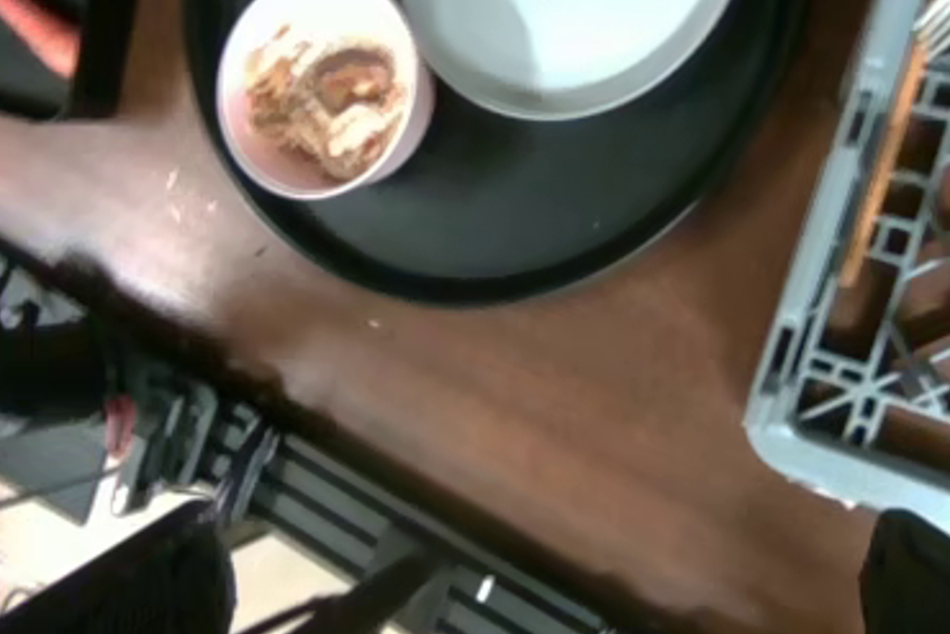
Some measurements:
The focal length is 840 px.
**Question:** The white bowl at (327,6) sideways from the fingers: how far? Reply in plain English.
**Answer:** With respect to the gripper tips, the lateral displacement of the white bowl at (327,6) is 11.4 centimeters left.

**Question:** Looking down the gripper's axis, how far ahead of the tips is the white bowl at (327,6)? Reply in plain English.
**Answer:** In the gripper's forward direction, the gap from the tips to the white bowl at (327,6) measures 38.9 centimeters.

